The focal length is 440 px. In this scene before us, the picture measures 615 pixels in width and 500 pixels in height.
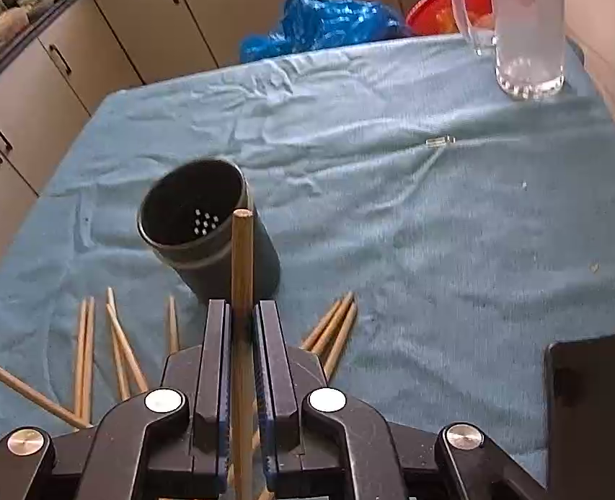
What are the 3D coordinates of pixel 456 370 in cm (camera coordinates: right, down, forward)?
(10.2, 8.2, 28.1)

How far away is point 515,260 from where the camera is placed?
314 mm

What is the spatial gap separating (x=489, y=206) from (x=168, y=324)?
0.938 feet

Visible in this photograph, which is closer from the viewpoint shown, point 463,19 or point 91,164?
point 463,19

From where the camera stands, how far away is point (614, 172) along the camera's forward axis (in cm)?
32.7

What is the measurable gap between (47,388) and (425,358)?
32.2cm

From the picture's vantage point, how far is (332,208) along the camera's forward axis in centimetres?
39.2

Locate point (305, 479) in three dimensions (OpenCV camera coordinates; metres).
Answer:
(0.001, 0.039, 0.069)

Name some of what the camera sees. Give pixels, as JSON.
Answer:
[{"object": "chopstick", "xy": [241, 262]}, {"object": "glass mug", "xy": [528, 17]}, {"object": "holder", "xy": [207, 234]}]

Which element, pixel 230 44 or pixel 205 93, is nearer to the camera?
pixel 205 93

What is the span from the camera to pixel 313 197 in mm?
405

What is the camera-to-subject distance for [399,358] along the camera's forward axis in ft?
0.98

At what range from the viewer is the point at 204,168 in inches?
12.43

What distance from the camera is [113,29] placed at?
145.9 centimetres

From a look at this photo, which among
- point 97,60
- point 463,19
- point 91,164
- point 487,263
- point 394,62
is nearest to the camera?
point 487,263

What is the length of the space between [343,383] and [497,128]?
0.912ft

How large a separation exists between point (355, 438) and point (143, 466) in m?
0.04

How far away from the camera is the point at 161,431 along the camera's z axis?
72 mm
